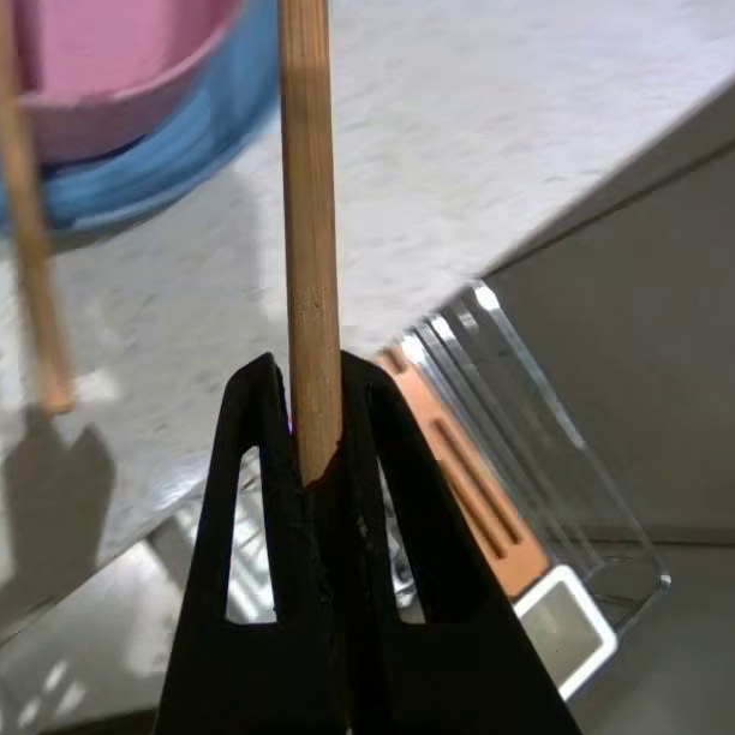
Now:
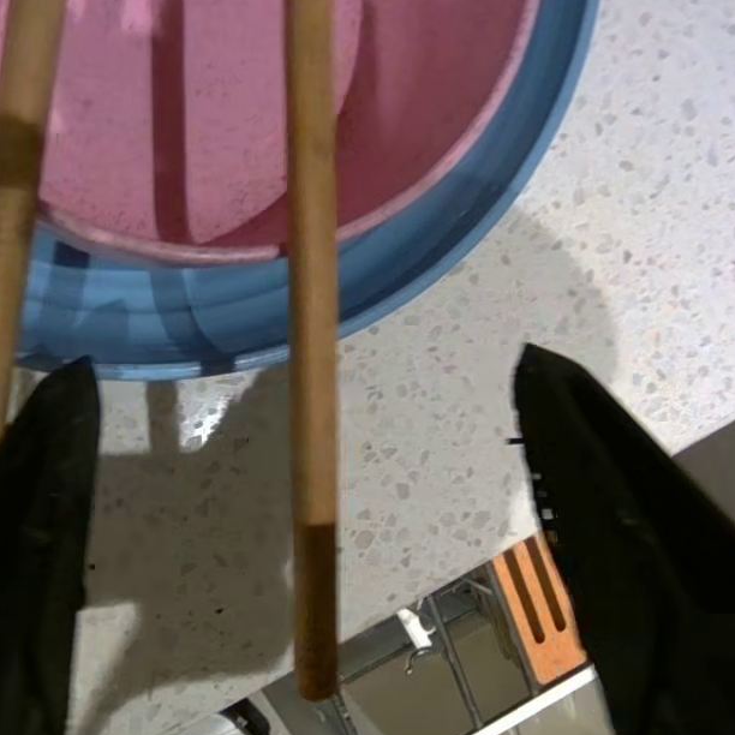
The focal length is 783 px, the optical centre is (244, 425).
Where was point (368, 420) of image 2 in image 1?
[244, 269]
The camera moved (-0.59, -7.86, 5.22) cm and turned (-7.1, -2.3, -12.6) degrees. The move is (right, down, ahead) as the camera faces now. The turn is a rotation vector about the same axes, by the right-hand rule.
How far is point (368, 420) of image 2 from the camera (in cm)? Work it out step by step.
In image 1: (244, 269)
Lens distortion: small
With the camera's turn undone = (244, 269) rotated by (7.1, 2.3, 12.6) degrees = (322, 173)
Disparity in y = 173 - 420 = -247 px
Pixels from centre = 173 - 425 = -252 px
Depth = (focal length · move down - pixels from centre · move ahead) / disparity = (783 · (-7.86) - (-252) · 5.22) / (-247) = (-6154.38 - (-1315.44)) / (-247) = -4838.94 / (-247) = 19.6 cm
